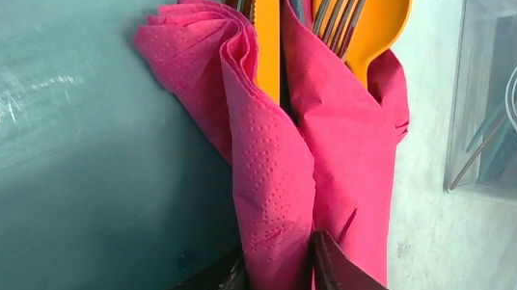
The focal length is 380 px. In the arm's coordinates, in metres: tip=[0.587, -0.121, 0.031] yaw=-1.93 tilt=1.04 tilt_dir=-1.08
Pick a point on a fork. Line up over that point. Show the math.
Fork: pixel (337, 37)
Spot straight below the gripper: (267, 230)
Offset right in the picture: about 0.022 m
Offset up in the picture: about 0.077 m
Picture right, in the arm's axes = (cos(yaw), sin(yaw)) = (cos(-1.93), sin(-1.93)) = (-0.352, -0.936)
Picture up, in the arm's axes = (-sin(yaw), cos(yaw)) = (0.936, -0.352)
Move = offset right * picture right + offset up * picture up = 0.022 * (-0.352, -0.936) + 0.077 * (0.936, -0.352) = (0.064, -0.048) m
Goal = tip + move = (0.587, -0.121) + (0.064, -0.048) = (0.651, -0.169) m
Length of the move = sqrt(0.064^2 + (-0.048)^2) = 0.080 m
Lined up before the move (within 0.02 m)? 0.080 >= 0.02, so no
